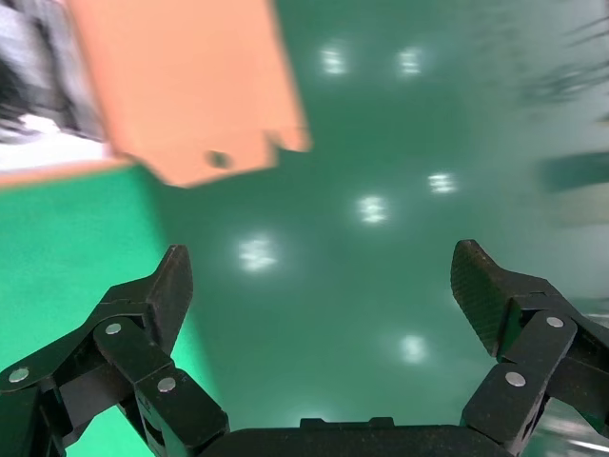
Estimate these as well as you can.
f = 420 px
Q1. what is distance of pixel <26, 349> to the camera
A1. Approx. 36.8 cm.

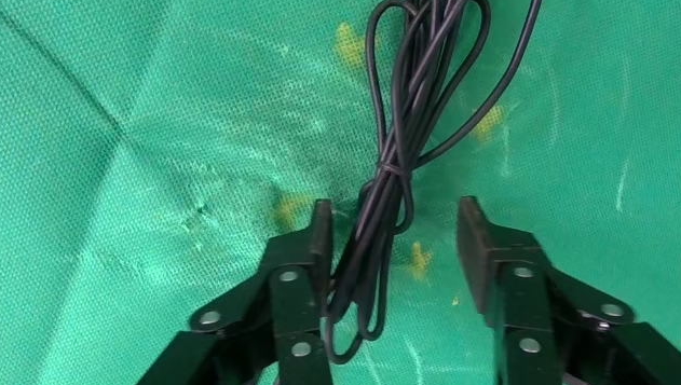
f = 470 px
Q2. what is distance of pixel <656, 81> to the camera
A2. Approx. 18.2 cm.

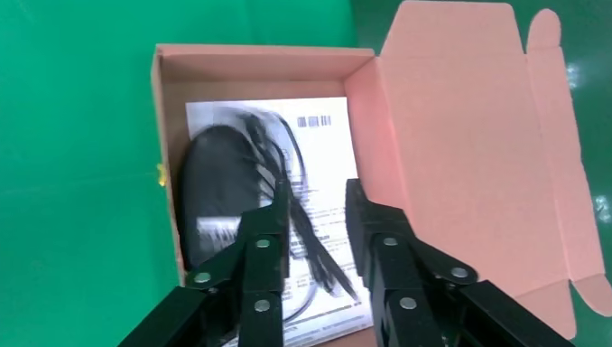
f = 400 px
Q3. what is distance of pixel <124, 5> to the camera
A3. Approx. 31.1 cm.

